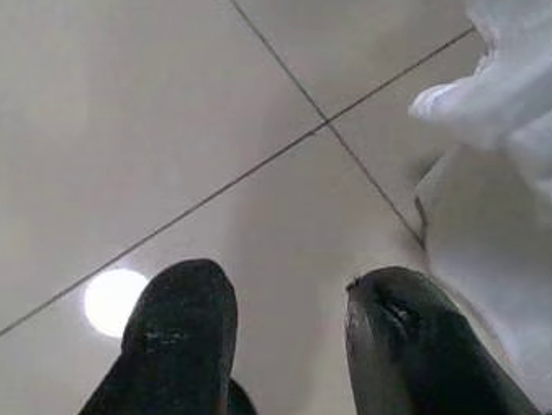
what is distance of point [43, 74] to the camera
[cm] 68.8
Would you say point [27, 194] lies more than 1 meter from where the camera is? No.
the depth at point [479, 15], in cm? 38.1
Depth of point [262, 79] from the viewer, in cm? 71.3
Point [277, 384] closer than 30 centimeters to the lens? No.
